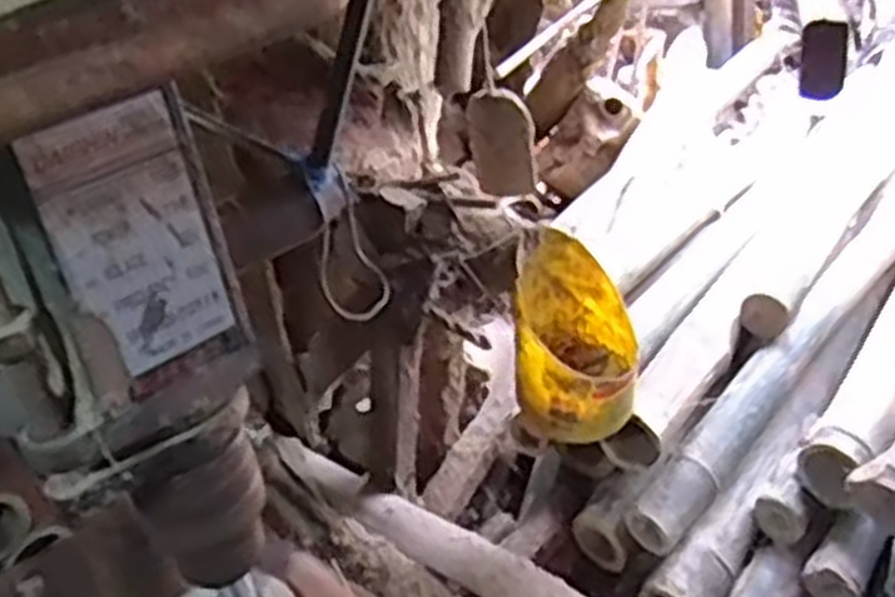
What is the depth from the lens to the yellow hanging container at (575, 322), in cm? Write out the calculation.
Edge pixels: (565, 231), (569, 445)
True size parallel to the image plane ≈ 16.3 cm
Apparent size = sqrt((569 - 565)^2 + (445 - 231)^2) = 214 px
Focal length ≈ 990 px
Depth = focal length * true size / apparent size = 990 * 16.3 / 214 = 75.4 cm
